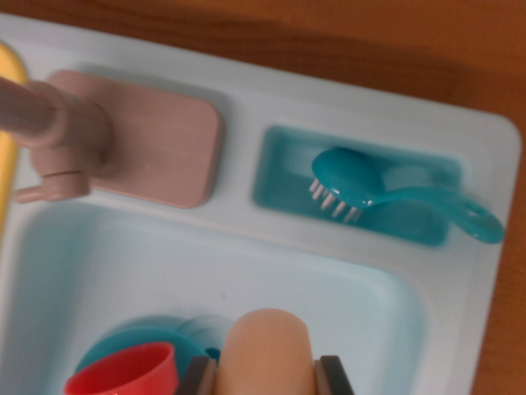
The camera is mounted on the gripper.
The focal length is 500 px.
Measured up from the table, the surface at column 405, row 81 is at 0.000 metres.
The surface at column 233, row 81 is 0.100 metres above the table.
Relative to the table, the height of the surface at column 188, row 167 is 0.113 metres.
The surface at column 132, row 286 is 0.036 metres above the table.
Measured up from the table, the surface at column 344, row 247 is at 0.098 metres.
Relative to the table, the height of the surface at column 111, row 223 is 0.037 metres.
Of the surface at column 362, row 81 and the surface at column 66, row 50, the surface at column 66, row 50 is higher.
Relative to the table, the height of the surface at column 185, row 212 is 0.101 metres.
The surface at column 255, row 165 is 0.099 metres above the table.
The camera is 0.335 metres above the table.
